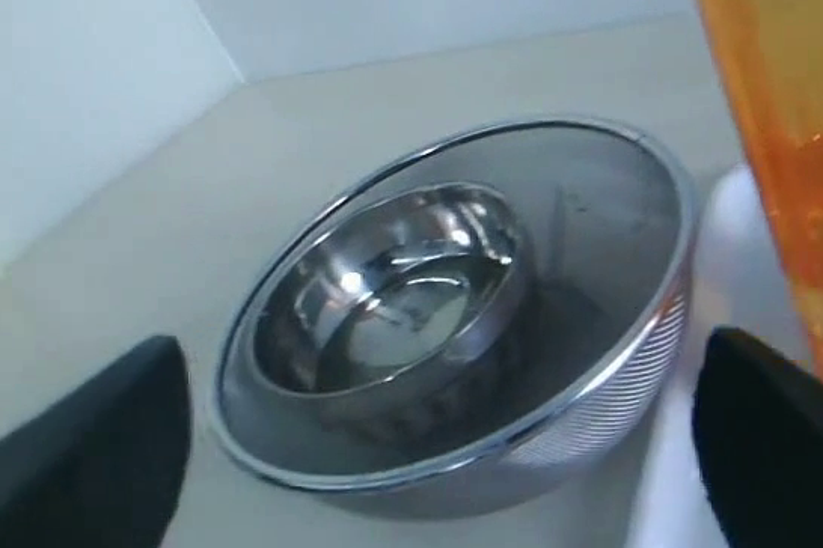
To center the gripper on the small bowl at (394,283), go left or right?

left

How far is the small bowl at (394,283) beyond where the jaws currently end, along the gripper axis? Round it.

23 cm

Determine if the tray at (688,458) is positioned left of the end effector. (Y/N)

N

